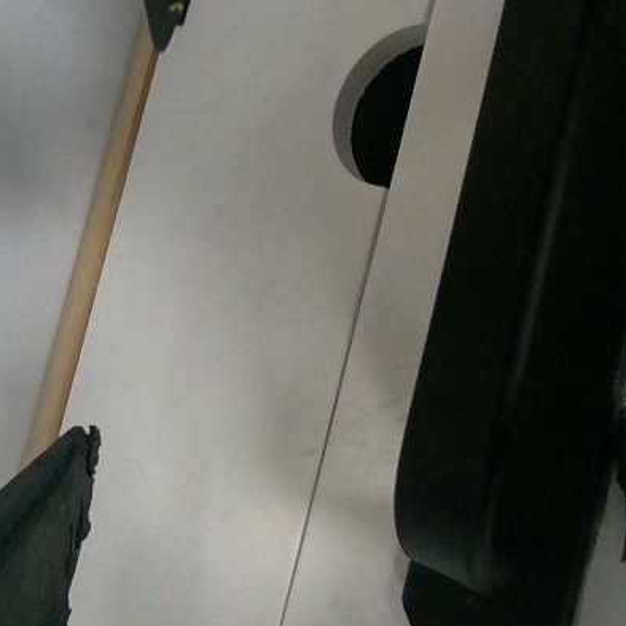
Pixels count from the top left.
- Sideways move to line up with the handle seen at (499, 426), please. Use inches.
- 1 inch right
